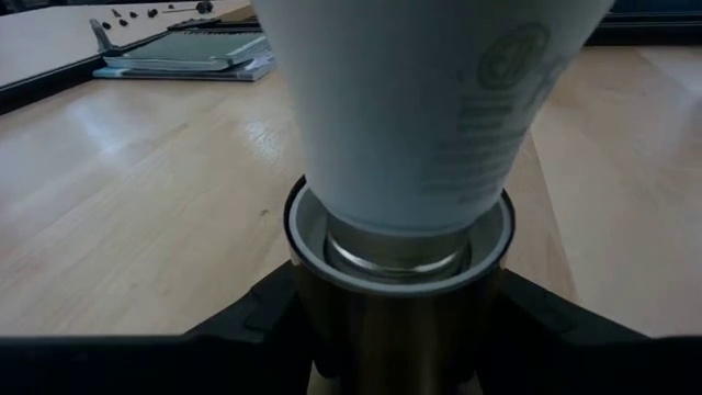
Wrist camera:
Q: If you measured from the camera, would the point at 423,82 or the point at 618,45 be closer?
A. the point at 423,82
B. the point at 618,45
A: A.
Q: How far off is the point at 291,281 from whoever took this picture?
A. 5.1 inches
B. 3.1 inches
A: B.
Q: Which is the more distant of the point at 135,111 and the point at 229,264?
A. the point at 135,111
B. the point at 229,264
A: A.
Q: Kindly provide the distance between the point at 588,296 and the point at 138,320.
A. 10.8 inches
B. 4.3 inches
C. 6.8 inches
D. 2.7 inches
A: C.
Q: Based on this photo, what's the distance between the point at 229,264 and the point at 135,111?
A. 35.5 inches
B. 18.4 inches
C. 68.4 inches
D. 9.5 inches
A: D.
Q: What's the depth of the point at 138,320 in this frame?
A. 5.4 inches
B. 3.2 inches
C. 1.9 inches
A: A.
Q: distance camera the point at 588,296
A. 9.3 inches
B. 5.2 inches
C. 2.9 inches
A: B.
